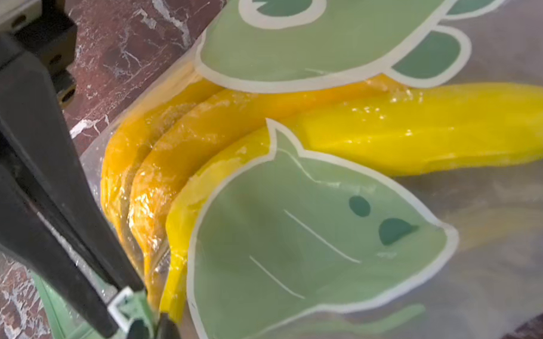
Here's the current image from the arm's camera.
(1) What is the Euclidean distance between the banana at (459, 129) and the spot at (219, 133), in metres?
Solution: About 0.101 metres, straight-line.
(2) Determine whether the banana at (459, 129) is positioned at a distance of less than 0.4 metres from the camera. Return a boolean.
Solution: True
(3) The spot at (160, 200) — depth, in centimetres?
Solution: About 20.7 centimetres from the camera.
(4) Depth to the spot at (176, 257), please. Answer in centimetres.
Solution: I'd estimate 20.0 centimetres.
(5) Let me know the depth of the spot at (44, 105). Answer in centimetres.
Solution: Roughly 10.6 centimetres from the viewpoint.
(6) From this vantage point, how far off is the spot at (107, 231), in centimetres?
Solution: Around 11.9 centimetres.
